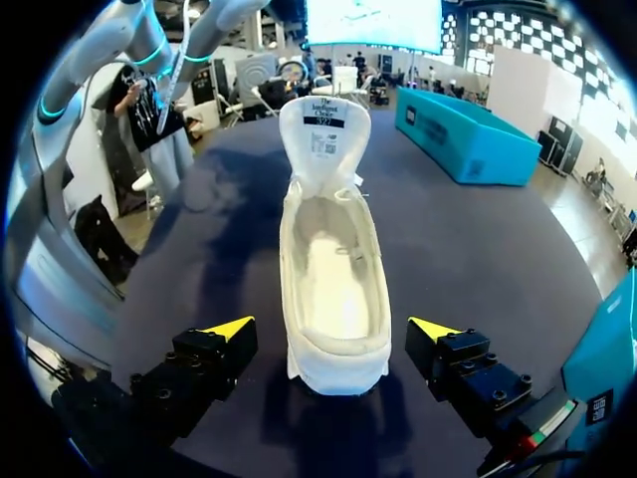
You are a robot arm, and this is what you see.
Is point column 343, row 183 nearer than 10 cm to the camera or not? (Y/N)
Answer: N
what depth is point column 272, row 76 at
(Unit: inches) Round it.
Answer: 81 in
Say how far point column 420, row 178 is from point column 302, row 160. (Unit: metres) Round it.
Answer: 0.29 m
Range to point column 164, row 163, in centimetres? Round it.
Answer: 93 cm
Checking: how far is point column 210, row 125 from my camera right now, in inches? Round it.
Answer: 122 in
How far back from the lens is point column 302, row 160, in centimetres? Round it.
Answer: 18 cm
